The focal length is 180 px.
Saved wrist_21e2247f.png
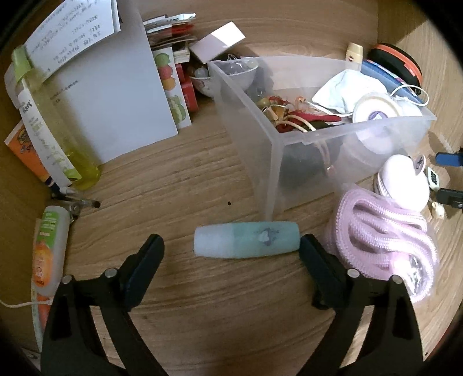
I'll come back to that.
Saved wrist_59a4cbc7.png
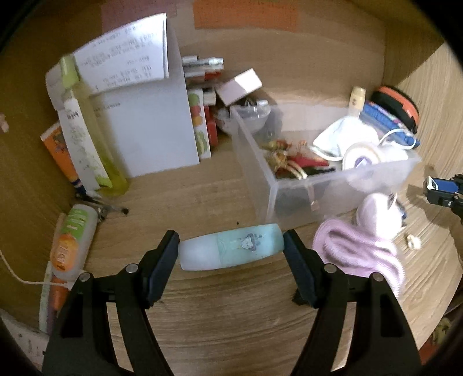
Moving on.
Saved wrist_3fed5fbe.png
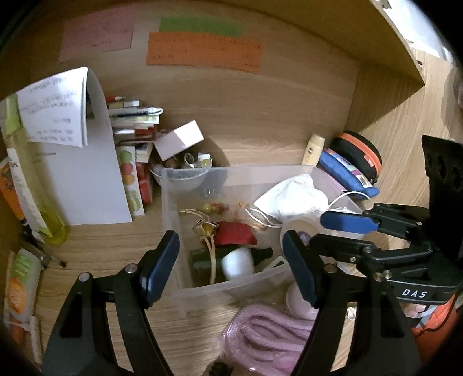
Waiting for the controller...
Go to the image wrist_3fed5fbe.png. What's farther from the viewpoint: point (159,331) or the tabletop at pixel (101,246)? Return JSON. {"estimate": "tabletop at pixel (101,246)"}
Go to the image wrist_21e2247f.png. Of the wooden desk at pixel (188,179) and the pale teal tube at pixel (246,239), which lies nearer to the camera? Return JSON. {"estimate": "pale teal tube"}
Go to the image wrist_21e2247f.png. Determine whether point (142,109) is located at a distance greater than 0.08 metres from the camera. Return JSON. {"estimate": true}
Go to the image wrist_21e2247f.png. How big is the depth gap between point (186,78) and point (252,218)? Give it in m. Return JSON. {"estimate_m": 0.055}
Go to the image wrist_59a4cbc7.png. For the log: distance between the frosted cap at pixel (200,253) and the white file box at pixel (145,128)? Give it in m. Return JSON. {"estimate_m": 0.192}
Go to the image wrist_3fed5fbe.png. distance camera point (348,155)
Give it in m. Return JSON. {"estimate_m": 0.371}
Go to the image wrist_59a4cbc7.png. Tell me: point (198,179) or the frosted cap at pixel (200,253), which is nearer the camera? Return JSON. {"estimate": "frosted cap at pixel (200,253)"}
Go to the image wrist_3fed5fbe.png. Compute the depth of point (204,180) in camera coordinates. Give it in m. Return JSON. {"estimate_m": 0.246}
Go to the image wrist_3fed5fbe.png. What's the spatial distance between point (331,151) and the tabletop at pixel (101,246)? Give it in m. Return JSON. {"estimate_m": 0.519}
